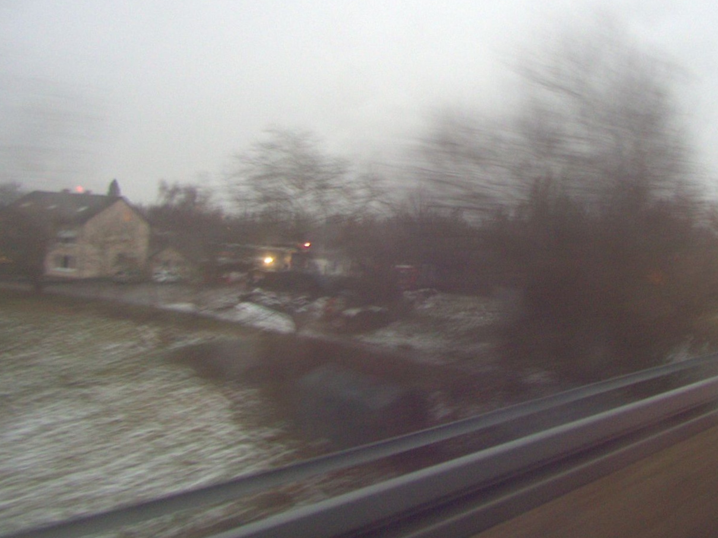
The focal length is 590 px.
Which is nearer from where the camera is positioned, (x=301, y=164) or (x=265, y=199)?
(x=265, y=199)

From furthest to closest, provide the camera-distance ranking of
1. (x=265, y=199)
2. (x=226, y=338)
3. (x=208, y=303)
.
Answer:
(x=226, y=338) > (x=208, y=303) > (x=265, y=199)

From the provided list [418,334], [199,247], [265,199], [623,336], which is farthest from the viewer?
[199,247]

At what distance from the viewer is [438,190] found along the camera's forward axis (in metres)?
8.39

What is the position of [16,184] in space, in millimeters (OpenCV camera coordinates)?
(-3905, -951, 7290)

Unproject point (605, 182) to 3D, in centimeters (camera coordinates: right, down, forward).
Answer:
(344, -116, 787)

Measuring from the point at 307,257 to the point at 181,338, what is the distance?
38.5 ft

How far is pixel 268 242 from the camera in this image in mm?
32298

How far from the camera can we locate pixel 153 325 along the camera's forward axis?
46053 mm

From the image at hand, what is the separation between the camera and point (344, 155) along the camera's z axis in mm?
9351

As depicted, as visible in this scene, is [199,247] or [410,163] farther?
[199,247]

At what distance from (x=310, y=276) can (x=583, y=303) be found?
31409mm

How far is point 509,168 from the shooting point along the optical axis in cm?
803

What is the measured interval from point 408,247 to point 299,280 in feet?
93.5

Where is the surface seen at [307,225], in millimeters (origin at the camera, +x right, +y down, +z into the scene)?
(-3039, -2590, 36619)

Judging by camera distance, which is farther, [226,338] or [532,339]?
[226,338]

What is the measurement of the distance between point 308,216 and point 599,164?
28832mm

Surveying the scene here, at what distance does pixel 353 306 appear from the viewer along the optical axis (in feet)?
45.1

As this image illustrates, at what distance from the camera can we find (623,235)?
25.3ft

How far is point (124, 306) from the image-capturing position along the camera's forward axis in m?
53.8

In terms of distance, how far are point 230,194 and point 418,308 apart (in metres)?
30.3

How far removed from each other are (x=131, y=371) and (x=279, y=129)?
588 inches

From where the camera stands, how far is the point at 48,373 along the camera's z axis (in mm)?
30729
